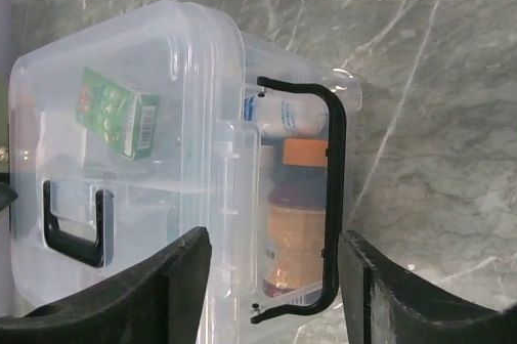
Is the black handle @ column 93, row 255 positioned to the left or right of the gripper in this frame?

Left.

Can you see if the green packet is left of the fingertips? True or false?

True.

How much distance separates the camera from the lid @ column 300, row 153?

20.4 cm.

How far laterally do the gripper fingers have to travel to be aligned with the lid @ column 300, row 153?

0.9 cm right.

Please estimate how far the black handle @ column 93, row 255 lies ahead of the gripper tips along its pointing axis.

1.9 cm.

